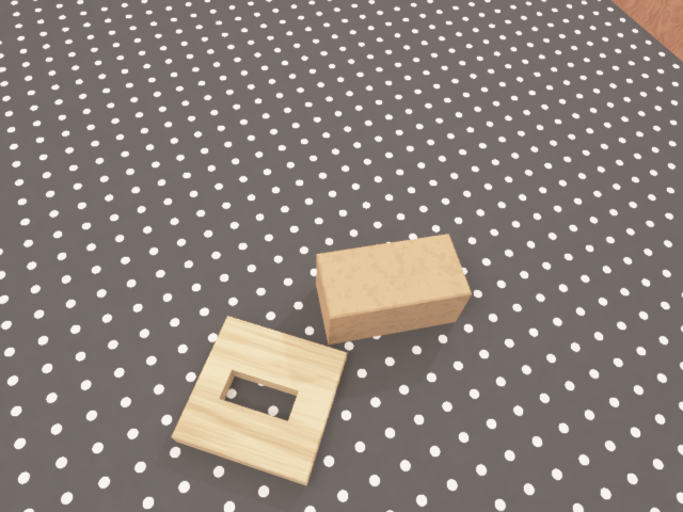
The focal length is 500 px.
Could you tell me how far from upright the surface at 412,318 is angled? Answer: 0°.
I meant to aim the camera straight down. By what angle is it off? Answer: 31°.
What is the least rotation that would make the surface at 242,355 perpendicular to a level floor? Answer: 90°.
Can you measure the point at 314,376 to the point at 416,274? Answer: 3 in.
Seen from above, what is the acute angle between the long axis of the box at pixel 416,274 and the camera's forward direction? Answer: 74°.
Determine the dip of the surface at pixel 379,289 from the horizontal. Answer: 0°.
